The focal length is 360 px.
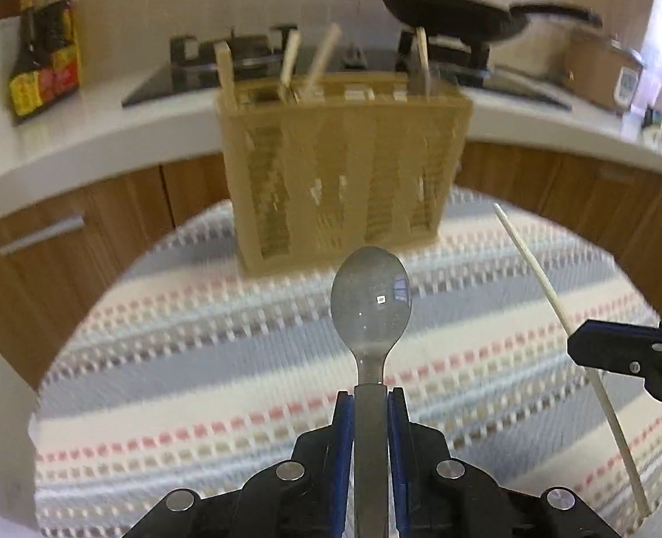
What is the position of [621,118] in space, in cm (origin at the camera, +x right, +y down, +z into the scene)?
(87.2, -51.8, 76.7)

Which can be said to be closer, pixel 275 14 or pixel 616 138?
pixel 616 138

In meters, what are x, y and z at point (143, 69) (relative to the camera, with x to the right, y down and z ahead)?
(-0.451, -0.480, 0.661)

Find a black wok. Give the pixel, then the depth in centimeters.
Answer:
(454,11), 48.7 centimeters

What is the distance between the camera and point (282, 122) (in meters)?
0.209

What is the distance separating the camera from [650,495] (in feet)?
0.466

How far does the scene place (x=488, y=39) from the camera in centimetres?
53.8

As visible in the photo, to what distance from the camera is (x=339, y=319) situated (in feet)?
0.464

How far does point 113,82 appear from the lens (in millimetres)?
567

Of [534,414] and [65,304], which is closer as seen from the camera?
[534,414]

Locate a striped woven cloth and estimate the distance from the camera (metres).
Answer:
(257, 371), 0.233 metres

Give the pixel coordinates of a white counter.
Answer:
[83, 139]

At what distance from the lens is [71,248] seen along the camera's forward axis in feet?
1.184

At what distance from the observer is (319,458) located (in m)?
0.079

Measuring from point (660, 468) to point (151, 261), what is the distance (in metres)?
0.488

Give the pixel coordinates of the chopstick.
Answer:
(547, 291)

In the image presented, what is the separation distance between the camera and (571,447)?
0.183 m

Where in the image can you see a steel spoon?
(370, 302)

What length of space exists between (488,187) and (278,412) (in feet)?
1.505

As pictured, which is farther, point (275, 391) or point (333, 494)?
point (275, 391)

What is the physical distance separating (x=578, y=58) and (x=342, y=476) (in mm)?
1260

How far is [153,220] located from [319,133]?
266 mm

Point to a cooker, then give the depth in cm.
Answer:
[604, 72], 71.6 cm
